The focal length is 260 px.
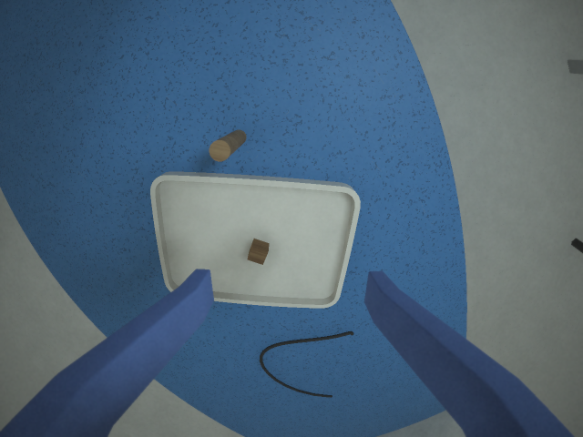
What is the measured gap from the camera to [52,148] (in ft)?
0.84

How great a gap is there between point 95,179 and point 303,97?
28.7 cm

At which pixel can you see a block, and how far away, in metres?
(258,251), 0.303 metres

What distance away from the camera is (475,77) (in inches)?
36.35

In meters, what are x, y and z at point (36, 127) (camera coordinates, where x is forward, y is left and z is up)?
(0.241, 0.377, 0.134)

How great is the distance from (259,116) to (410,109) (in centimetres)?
17.0

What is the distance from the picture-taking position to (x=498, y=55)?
86.0 cm

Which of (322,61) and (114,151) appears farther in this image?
(114,151)

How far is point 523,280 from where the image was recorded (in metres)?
1.48

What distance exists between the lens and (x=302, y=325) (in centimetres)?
38.8

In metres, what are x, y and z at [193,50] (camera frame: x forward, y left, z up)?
(0.228, 0.105, 0.180)

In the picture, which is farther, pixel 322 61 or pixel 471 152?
pixel 471 152

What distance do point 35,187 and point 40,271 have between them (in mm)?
1925

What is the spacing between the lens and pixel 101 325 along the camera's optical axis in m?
0.40

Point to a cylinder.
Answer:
[227, 145]

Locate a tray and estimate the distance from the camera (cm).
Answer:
(264,215), 30.6 cm

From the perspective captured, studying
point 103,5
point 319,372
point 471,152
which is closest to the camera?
point 103,5

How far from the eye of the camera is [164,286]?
35.2cm

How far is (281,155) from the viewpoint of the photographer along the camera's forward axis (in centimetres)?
28.0

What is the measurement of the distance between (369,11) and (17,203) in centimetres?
61.3
